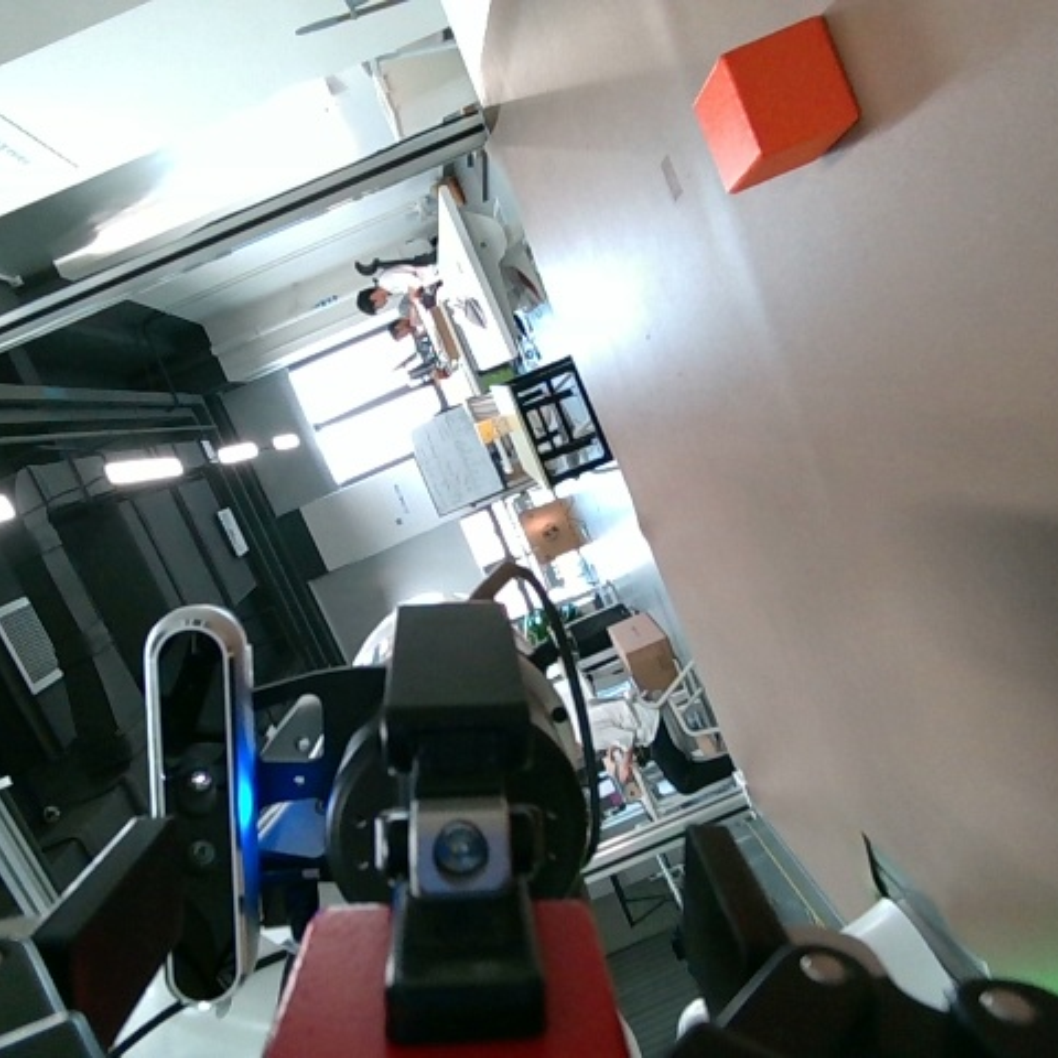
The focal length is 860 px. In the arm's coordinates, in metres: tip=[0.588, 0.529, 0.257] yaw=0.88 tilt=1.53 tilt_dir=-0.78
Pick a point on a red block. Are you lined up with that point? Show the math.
Red block: pixel (779, 106)
Going straight down, the gripper lands: right of the picture
Gap right in the picture ≈ -0.172 m
Gap up in the picture ≈ -0.221 m
Picture right, in the arm's axes = (cos(yaw), sin(yaw)) = (cos(0.88), sin(0.88)) = (0.637, 0.771)
Picture up, in the arm's axes = (-sin(yaw), cos(yaw)) = (-0.771, 0.637)
Move = gap right · picture right + gap up · picture up = -0.172 · (0.637, 0.771) + (-0.221) · (-0.771, 0.637) = (0.061, -0.273) m
Goal = tip + move = (0.588, 0.529) + (0.061, -0.273) = (0.649, 0.256) m
Length of the move = √(0.061² + (-0.273)²) = 0.280 m
Lined up (within 0.02 m)? 0.280 ≥ 0.02, so no
